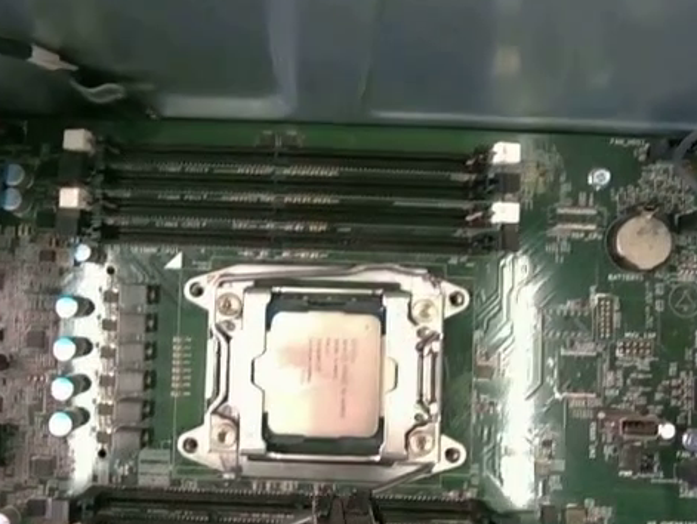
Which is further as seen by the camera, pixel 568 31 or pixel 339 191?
pixel 339 191

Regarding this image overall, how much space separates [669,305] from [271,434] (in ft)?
0.501

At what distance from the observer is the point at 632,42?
16.2 centimetres

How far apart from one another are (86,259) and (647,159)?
208mm

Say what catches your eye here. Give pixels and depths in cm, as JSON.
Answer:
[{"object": "green motherboard", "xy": [576, 370], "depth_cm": 21.7}]

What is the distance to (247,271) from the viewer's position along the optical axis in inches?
8.28

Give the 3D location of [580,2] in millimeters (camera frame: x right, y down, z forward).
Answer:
(54, -60, 142)

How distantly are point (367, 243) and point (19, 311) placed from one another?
129mm

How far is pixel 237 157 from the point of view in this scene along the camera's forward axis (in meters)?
0.213

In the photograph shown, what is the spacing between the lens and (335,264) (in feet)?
0.698

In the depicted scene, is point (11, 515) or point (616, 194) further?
point (616, 194)

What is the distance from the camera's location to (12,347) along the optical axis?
20.4cm

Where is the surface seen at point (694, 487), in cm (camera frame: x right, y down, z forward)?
(12.4, 8.1, 21.5)

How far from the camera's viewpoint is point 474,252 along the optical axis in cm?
21.6

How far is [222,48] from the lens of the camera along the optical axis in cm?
16.8

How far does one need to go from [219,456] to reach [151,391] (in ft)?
0.111

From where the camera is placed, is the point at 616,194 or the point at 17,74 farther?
the point at 616,194

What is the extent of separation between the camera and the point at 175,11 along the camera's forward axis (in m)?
0.149
